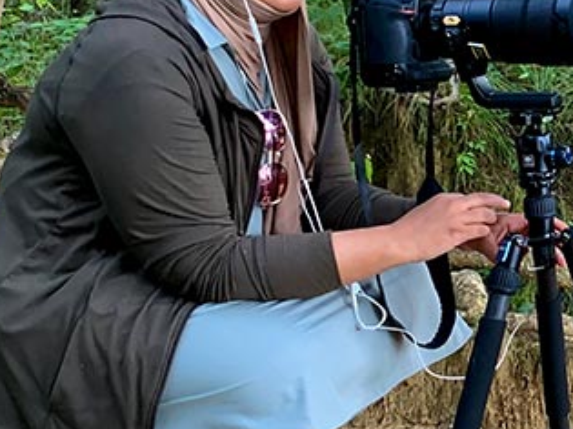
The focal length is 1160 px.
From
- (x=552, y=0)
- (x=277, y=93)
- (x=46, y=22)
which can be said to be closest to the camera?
(x=552, y=0)

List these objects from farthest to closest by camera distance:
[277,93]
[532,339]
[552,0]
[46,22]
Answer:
[46,22]
[532,339]
[277,93]
[552,0]

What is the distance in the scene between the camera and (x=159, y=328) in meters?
1.90

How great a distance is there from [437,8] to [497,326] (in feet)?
1.76

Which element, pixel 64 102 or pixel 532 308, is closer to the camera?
pixel 64 102

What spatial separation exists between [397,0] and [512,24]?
20 cm

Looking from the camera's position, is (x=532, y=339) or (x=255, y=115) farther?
(x=532, y=339)

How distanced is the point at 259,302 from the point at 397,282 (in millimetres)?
277

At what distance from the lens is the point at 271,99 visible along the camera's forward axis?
212 cm

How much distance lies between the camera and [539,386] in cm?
275

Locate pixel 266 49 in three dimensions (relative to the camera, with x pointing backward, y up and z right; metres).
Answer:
(-2.15, 0.30, -0.04)

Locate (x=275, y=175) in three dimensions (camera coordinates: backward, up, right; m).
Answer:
(-2.12, 0.07, -0.02)

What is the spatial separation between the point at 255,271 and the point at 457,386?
43.6 inches

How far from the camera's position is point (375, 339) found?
1984 mm

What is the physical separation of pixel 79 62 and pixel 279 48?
1.31ft

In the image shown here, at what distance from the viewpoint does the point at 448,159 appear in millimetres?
4526

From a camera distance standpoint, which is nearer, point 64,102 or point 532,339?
point 64,102

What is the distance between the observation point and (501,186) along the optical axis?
14.7 ft

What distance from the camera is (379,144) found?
4674 millimetres

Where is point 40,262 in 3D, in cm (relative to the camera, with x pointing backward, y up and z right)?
(-202, -8, -41)

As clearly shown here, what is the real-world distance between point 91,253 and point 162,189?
0.77 ft

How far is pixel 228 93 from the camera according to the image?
78.3 inches

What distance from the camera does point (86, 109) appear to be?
6.19ft
